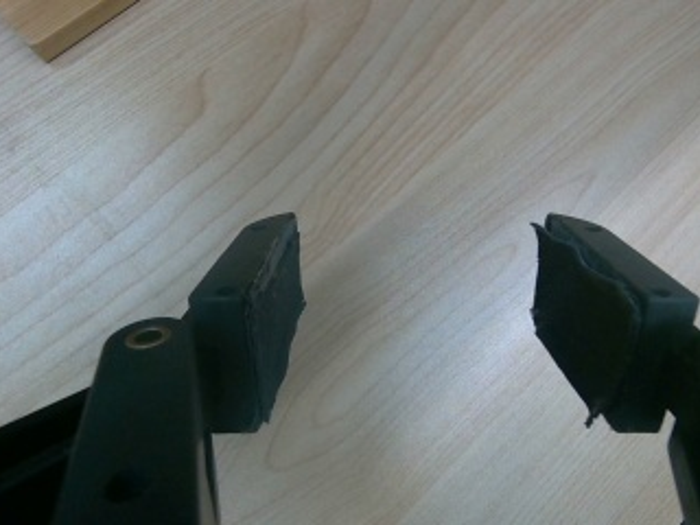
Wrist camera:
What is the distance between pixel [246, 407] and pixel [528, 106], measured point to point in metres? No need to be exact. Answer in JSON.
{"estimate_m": 0.17}

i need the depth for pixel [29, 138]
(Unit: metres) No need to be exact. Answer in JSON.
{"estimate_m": 0.18}

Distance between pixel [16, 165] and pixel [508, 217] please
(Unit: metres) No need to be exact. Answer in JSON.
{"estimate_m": 0.19}

